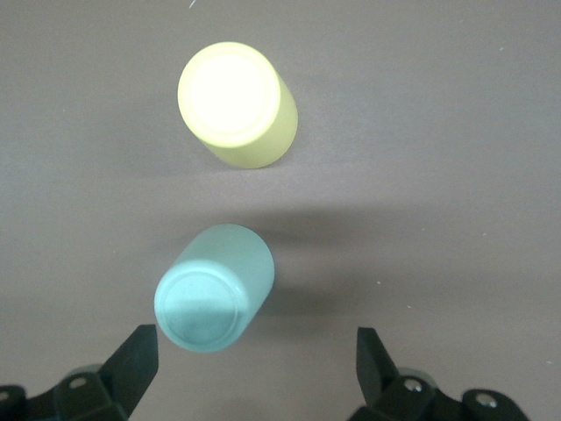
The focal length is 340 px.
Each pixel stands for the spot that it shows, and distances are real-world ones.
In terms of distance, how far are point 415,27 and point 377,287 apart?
0.201 meters

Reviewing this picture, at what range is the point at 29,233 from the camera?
279mm

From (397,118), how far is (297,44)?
95 millimetres

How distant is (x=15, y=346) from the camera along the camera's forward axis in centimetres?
29.0

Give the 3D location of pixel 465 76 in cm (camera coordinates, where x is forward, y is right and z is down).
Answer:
(25.4, 13.7, -10.2)

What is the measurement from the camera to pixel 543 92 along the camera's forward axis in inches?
9.93

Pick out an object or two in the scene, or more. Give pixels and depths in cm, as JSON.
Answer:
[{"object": "green cup", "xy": [215, 288], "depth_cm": 19.1}, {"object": "yellow cup", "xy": [236, 103], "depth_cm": 18.2}]

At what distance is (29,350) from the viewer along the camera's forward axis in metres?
0.290

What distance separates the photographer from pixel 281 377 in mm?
284

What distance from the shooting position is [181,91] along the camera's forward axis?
183 mm

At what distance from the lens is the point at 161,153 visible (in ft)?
0.880

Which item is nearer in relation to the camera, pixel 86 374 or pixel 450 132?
pixel 86 374

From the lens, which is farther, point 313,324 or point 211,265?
point 313,324

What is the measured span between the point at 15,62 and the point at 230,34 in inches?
6.77

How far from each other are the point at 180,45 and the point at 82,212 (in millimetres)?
155

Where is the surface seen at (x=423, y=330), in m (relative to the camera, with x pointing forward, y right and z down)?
(0.275, 0.115, 0.096)

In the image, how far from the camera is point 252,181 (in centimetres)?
26.8

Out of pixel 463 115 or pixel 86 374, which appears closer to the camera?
pixel 86 374
